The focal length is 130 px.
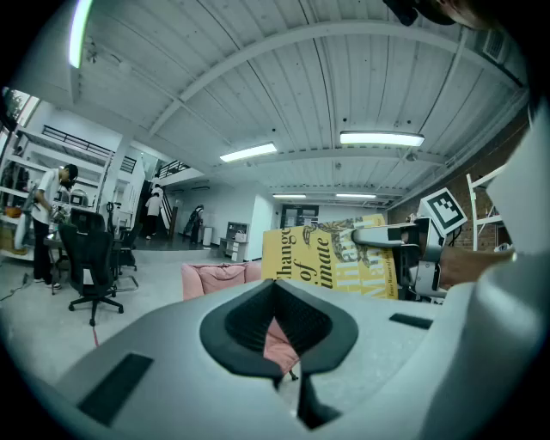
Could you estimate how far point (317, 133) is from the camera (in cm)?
195.5

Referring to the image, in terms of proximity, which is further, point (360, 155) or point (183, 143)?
point (183, 143)

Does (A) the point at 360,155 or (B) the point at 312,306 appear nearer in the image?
(B) the point at 312,306

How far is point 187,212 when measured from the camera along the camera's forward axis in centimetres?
511.9

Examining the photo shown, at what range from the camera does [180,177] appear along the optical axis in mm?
4240

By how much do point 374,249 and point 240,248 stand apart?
4041 millimetres

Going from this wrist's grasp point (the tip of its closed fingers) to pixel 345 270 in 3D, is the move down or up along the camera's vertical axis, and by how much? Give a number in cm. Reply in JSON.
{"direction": "down", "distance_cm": 3.4}

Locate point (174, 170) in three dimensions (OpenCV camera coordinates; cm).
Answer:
(-408.4, -198.0, 453.0)

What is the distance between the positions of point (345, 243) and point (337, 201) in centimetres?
559.3

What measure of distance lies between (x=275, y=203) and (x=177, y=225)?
460.8 centimetres

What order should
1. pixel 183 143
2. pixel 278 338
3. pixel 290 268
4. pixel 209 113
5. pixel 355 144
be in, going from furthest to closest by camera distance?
1. pixel 183 143
2. pixel 355 144
3. pixel 209 113
4. pixel 278 338
5. pixel 290 268

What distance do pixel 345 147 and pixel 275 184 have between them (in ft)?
9.284

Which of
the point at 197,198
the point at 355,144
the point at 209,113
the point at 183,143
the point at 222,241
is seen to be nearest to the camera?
the point at 209,113

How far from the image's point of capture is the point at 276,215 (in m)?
5.646

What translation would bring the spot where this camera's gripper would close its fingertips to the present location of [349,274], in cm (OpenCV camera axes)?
(11.8, 4.0, 7.5)

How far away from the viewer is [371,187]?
141.41 inches

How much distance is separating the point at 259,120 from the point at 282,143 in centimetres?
70.2

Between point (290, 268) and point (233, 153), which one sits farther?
point (233, 153)

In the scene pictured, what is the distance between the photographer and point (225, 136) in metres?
2.262

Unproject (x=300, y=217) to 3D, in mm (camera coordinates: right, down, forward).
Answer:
(1206, 5, 5536)

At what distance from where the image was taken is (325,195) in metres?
4.802

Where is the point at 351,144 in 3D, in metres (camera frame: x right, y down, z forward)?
(1.485, -1.366, 2.022)

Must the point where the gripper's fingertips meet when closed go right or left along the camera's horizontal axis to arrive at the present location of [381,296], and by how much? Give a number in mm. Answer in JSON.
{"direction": "right", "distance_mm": 158}

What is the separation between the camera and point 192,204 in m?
5.106

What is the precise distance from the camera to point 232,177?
422.5cm

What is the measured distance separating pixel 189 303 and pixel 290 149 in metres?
2.930

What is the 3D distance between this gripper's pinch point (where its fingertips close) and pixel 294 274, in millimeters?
135
